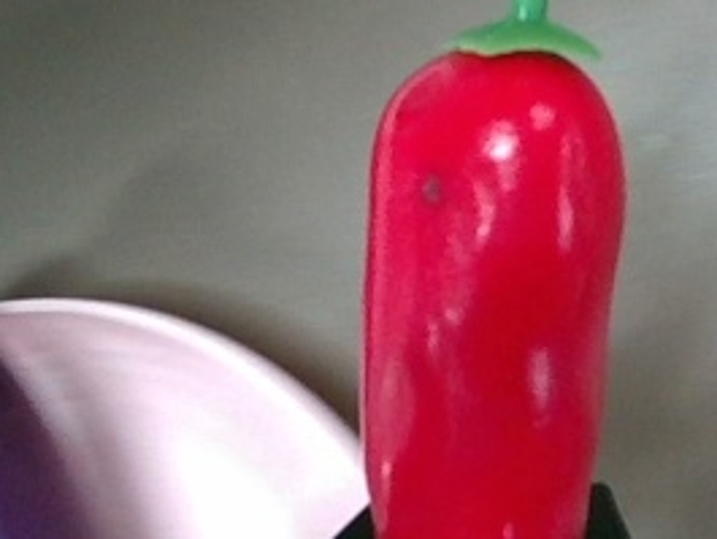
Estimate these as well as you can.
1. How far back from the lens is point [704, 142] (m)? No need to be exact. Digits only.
0.24
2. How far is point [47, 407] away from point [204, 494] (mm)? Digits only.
45
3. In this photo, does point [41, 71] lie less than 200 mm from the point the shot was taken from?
no
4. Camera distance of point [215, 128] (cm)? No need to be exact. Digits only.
28
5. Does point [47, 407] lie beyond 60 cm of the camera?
no
